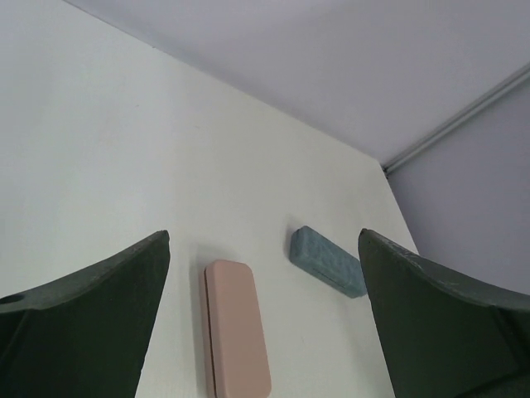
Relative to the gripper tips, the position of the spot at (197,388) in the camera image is lower.
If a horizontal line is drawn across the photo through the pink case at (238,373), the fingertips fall above it.
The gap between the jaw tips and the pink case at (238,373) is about 10 inches.
